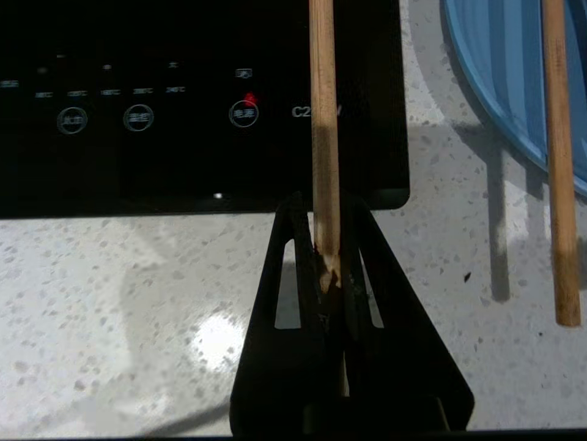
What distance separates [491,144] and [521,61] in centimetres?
3.8

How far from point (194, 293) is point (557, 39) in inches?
6.85

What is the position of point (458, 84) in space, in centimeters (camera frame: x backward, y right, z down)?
(-18.7, 7.7, -6.4)

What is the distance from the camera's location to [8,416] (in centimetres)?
17.3

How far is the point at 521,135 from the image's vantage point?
0.541ft

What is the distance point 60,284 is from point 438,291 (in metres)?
0.172

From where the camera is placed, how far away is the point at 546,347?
0.166 meters

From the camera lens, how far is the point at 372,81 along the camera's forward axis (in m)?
0.180

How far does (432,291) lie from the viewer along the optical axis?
6.80 inches

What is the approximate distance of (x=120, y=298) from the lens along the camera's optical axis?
0.180 metres

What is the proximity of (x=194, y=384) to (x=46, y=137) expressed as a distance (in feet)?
0.431

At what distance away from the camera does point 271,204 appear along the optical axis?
0.570 ft

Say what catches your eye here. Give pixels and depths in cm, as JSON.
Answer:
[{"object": "black cooktop", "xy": [145, 152], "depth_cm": 17.9}, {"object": "speckled desk", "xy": [54, 318], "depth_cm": 17.9}]

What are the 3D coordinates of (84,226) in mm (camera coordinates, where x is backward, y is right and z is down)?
(-184, -99, 3)

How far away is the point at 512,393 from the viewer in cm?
16.4
